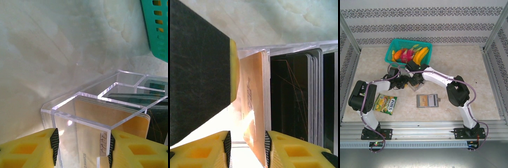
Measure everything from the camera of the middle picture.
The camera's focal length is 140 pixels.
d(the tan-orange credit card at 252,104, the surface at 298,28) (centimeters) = 10
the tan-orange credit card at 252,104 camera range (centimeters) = 12
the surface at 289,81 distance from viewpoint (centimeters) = 10
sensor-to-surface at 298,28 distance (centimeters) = 15
